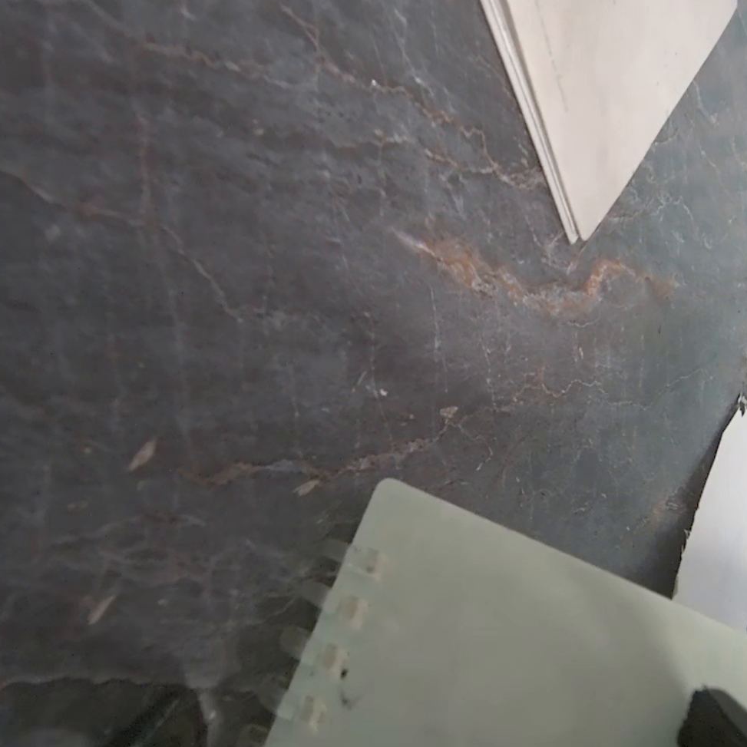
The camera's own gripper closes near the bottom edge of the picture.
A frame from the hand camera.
Is the gripper to the left of the torn page at (743, 533) in the image?
yes

In the direction the fingers point, how far is the torn page at (743, 533) ahead of the jaws? (Unit: centimeters) A rough figure will do.
21

